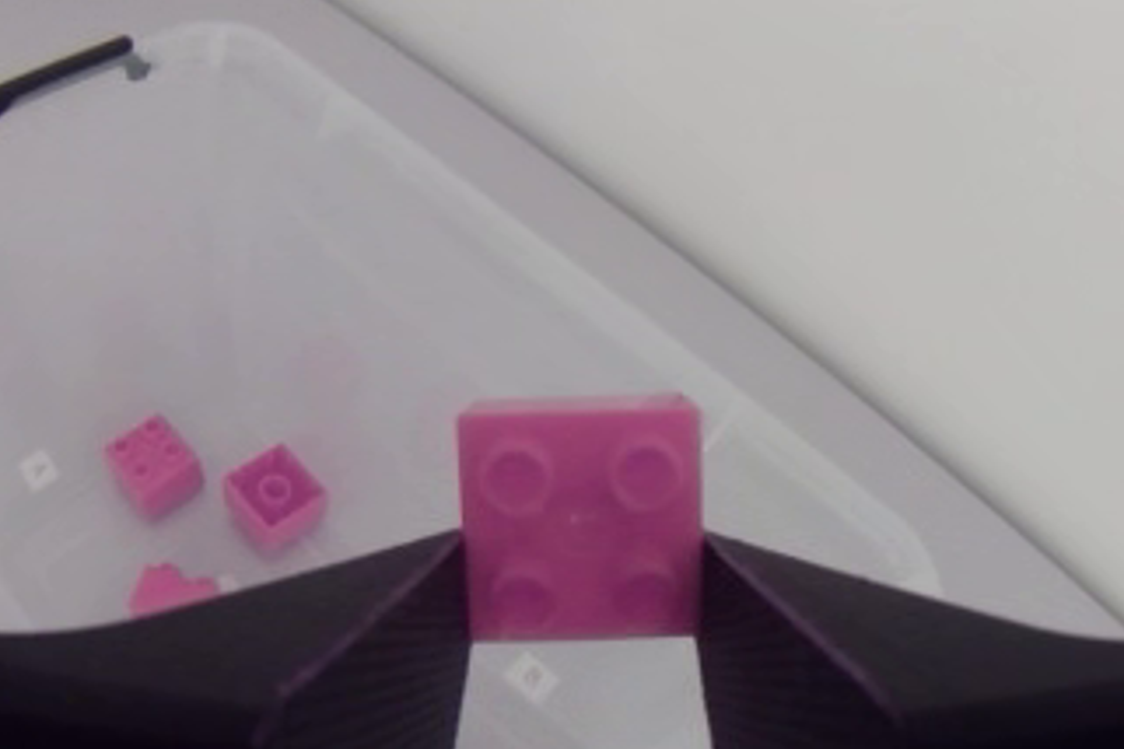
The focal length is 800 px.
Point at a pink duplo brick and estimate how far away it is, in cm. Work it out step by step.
Pixel: (579, 509)
Endpoints: (464, 523), (702, 515)
Span in the image = √((702 − 464)² + (523 − 515)²) = 238 px
Actual span ≈ 2.9 cm
Depth = focal length × actual span ÷ span in the image = 800 × 2.9 ÷ 238 = 9.7 cm
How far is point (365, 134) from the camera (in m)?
0.218
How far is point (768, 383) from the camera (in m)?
0.448
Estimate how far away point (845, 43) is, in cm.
38.3
